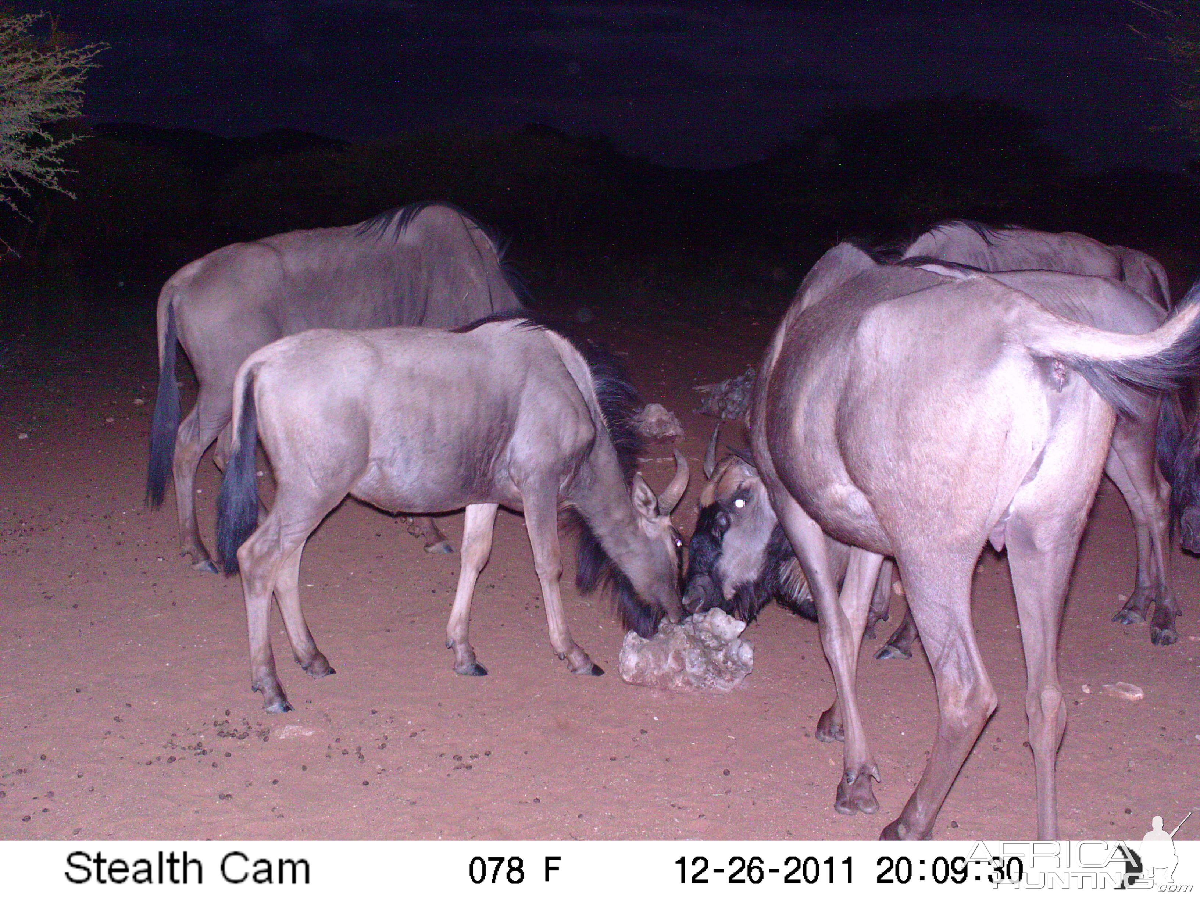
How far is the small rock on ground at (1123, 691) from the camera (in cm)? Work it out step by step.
Opposite edges: (1102, 686), (1144, 696)
Physical span ≈ 19.6 cm
Span in pixels = √((1144 - 1102)² + (696 - 686)²) = 43 px
Focal length ≈ 1000 px
Depth = focal length · physical span / span in pixels = 1000 · 19.6 / 43 = 455.8 cm
